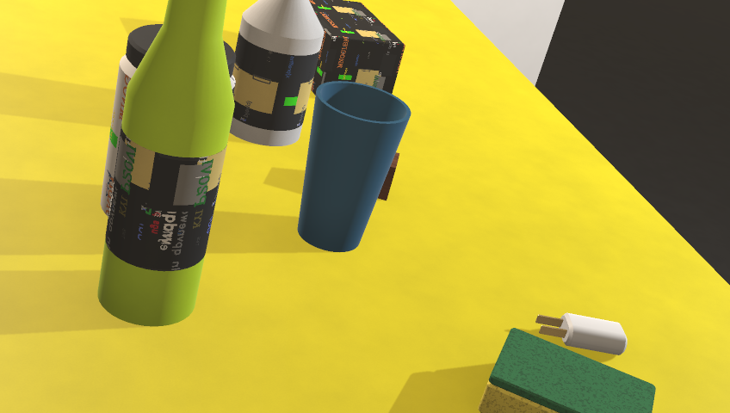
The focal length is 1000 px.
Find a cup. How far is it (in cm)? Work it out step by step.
Location: (348, 161)
Edges: (343, 251), (365, 84)
Apparent span = sqrt((365 - 343)^2 + (251 - 84)^2) = 168 px
Real span ≈ 12.2 cm
Depth = focal length * real span / apparent span = 1000 * 12.2 / 168 = 72.6 cm
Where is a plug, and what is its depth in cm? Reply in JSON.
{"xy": [585, 332], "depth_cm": 68.1}
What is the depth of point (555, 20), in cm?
282.0
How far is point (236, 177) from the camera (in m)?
0.787
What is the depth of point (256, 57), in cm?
81.7
